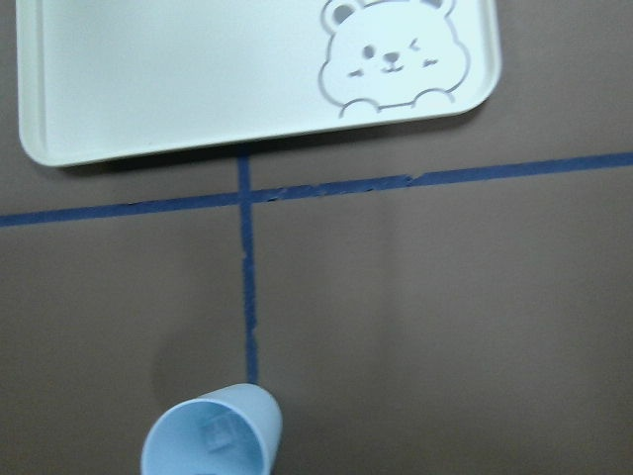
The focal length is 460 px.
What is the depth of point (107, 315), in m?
0.368
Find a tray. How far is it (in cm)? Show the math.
Location: (124, 78)
Edges: (19, 83), (496, 83)
Apparent size = 496 - 19 = 477 px
True size: about 38.7 cm
Depth = focal length * true size / apparent size = 460 * 38.7 / 477 = 37.3 cm
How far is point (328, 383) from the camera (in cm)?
34.1
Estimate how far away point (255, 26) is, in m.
0.367
